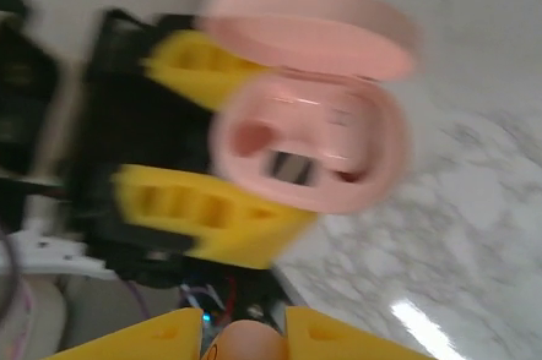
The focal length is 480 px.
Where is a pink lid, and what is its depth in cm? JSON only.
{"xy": [276, 16], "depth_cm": 11.2}
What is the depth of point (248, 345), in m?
0.083
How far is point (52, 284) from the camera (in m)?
0.851
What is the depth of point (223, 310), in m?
0.537
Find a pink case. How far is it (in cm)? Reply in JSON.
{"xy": [310, 136], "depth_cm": 13.7}
